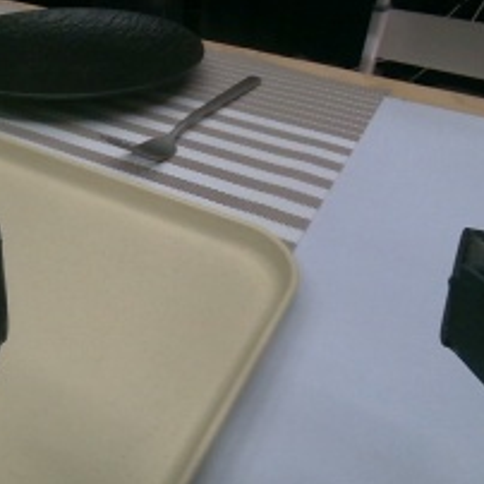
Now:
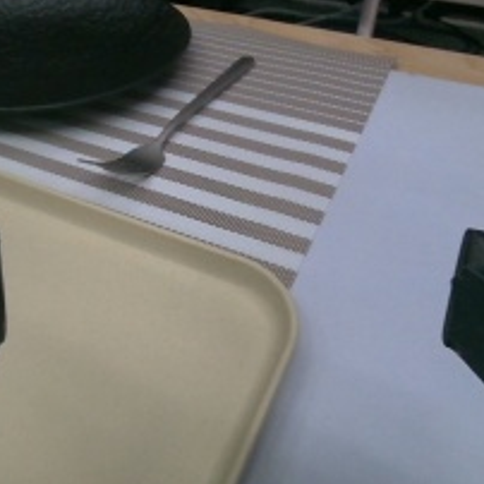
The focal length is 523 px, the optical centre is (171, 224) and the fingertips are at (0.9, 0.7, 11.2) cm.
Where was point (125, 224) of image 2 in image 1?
[143, 192]
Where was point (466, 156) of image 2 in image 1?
[453, 166]
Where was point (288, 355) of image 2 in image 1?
[283, 311]
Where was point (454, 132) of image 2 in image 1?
[442, 147]
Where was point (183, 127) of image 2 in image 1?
[193, 127]
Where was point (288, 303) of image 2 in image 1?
[290, 261]
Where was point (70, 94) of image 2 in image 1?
[93, 89]
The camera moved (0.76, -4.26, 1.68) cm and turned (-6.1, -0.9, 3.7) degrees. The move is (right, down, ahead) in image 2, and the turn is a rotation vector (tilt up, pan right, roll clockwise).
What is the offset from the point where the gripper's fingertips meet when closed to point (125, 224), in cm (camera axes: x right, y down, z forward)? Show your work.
Match in image 1: (143, 192)
Lens distortion: small
Corrected for the turn = (143, 192) rotated by (6.1, 0.9, -3.7) degrees = (147, 137)
Disparity in y = 137 − 224 = -87 px
Pixels from centre = 137 − 224 = -87 px
Depth = (focal length × move down − pixels from centre × move ahead) ÷ disparity = (523 × (-4.26) − (-87) × 1.68) ÷ (-87) = (-2227.98 − (-146.16)) ÷ (-87) = -2081.82 ÷ (-87) = 23.9 cm
Right of the camera = (x − centre x) × depth ÷ focal length = (125 − 171) × 23.9 ÷ 523 = -2.1 cm
Down from the camera = (y − centre y) × depth ÷ focal length = (224 − 224) × 23.9 ÷ 523 = 0.0 cm
From the fingertips = (right, down, depth) − fingertips = (-2.1, 0.0, 23.9) − (0.9, 0.7, 11.2) = (-3.0, -0.7, 12.7) cm
Between the fingers? no
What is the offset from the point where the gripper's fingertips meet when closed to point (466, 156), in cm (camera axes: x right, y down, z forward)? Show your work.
Match in image 1: (453, 166)
Lens distortion: small
Corrected for the turn = (453, 166) rotated by (6.1, 0.9, -3.7) degrees = (463, 89)
Disparity in y = 89 − 156 = -67 px
Pixels from centre = 89 − 224 = -135 px
Depth = (focal length × move down − pixels from centre × move ahead) ÷ disparity = (523 × (-4.26) − (-135) × 1.68) ÷ (-67) = (-2227.98 − (-226.8)) ÷ (-67) = -2001.18 ÷ (-67) = 29.9 cm
Right of the camera = (x − centre x) × depth ÷ focal length = (466 − 171) × 29.9 ÷ 523 = 16.9 cm
Down from the camera = (y − centre y) × depth ÷ focal length = (156 − 224) × 29.9 ÷ 523 = -3.9 cm
From the fingertips = (right, down, depth) − fingertips = (16.9, -3.9, 29.9) − (0.9, 0.7, 11.2) = (16.0, -4.6, 18.7) cm
Between the fingers? no
